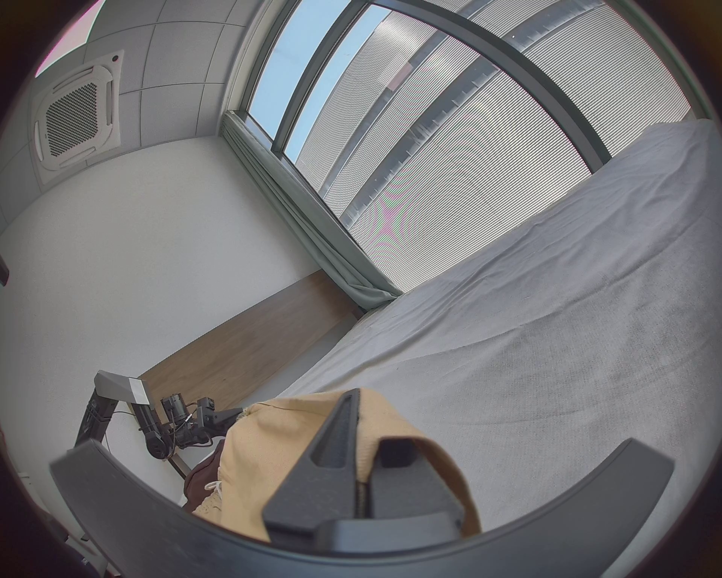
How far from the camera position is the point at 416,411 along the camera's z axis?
9.35 inches

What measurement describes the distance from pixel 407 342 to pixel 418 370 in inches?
5.62

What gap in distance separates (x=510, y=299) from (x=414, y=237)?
0.823 metres

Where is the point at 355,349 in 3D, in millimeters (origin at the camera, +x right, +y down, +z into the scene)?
(-21, 243, 764)

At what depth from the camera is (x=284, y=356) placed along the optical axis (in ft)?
3.304

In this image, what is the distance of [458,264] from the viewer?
0.856 metres

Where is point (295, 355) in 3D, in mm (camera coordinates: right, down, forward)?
(-369, 377, 1044)

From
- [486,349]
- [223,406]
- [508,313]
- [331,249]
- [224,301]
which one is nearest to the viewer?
[486,349]

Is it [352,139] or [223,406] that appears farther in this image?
[352,139]

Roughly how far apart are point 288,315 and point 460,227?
108.2 centimetres

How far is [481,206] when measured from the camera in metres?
0.806

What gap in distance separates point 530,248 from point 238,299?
1.347 m

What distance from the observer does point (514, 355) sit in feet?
0.639

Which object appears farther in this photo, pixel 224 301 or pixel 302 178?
pixel 302 178

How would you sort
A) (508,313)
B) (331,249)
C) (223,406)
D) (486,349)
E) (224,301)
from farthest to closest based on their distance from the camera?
(331,249) > (224,301) > (223,406) > (508,313) > (486,349)

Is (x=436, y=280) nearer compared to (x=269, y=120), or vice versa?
(x=436, y=280)

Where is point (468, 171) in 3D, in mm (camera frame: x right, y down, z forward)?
(514, -560, 772)

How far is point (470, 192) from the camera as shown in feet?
2.649

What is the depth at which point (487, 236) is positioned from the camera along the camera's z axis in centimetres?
84.3

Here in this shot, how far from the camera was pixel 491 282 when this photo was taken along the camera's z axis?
42.4 cm

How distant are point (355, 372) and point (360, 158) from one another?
1.144 metres

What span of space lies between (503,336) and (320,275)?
1.276 m

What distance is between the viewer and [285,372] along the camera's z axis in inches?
38.90
